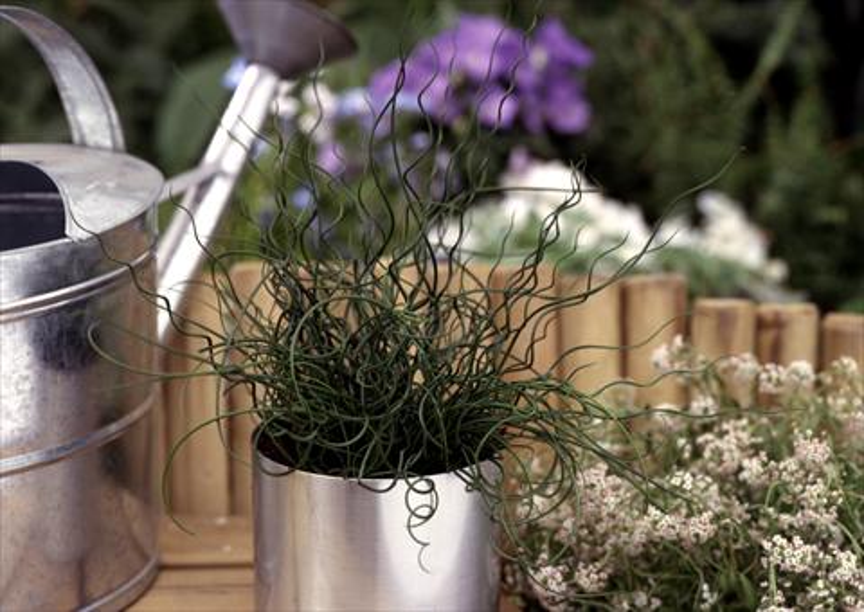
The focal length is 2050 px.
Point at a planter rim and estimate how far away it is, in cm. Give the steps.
Location: (288, 470)
Opposite edges: (256, 465), (490, 468)
Size in pixels = √((490 − 256)² + (468 − 465)²) = 234 px
True size ≈ 12.8 cm
Depth = focal length × true size ÷ size in pixels = 2050 × 12.8 ÷ 234 = 112.1 cm
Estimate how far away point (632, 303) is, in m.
1.36
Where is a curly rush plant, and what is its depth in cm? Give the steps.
Location: (402, 328)
Opposite edges: (254, 177), (643, 486)
Size in pixels = √((643 − 254)² + (486 − 177)²) = 497 px
True size ≈ 27.1 cm
Depth = focal length × true size ÷ size in pixels = 2050 × 27.1 ÷ 497 = 111.8 cm
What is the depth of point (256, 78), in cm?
132.3
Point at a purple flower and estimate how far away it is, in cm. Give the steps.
Location: (492, 76)
Opposite edges: (373, 76), (580, 78)
Size in pixels = √((580 − 373)² + (78 − 76)²) = 207 px
True size ≈ 19.2 cm
Depth = focal length × true size ÷ size in pixels = 2050 × 19.2 ÷ 207 = 190.1 cm
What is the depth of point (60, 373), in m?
1.14
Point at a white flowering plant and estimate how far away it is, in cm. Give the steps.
Location: (627, 229)
Opposite edges: (476, 207), (785, 269)
Size in pixels = √((785 − 476)² + (269 − 207)²) = 315 px
True size ≈ 27.5 cm
Depth = focal length × true size ÷ size in pixels = 2050 × 27.5 ÷ 315 = 179.0 cm
